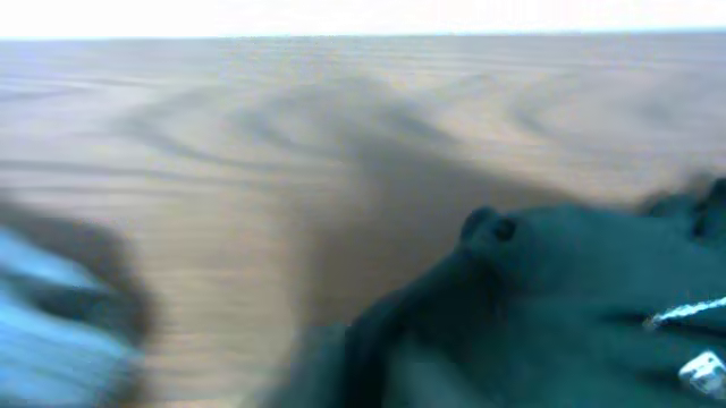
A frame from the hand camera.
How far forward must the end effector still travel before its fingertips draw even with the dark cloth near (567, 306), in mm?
103
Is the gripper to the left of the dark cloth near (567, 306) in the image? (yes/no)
yes
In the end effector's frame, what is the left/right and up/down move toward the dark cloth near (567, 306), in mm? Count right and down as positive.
[124, 82]
